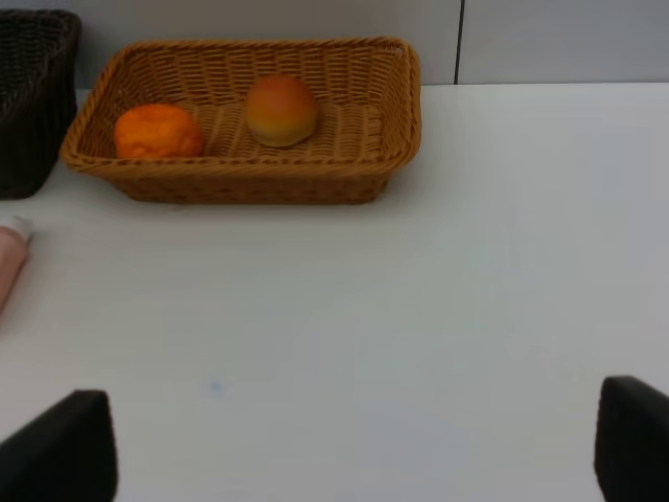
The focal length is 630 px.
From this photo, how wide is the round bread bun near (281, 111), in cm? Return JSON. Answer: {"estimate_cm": 6.7}
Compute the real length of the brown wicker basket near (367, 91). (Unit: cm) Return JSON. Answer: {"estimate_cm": 28.8}
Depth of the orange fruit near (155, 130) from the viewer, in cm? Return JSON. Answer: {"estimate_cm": 51.7}
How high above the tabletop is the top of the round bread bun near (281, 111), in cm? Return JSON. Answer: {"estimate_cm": 6.0}
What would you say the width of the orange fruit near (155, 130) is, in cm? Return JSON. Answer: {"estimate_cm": 6.8}
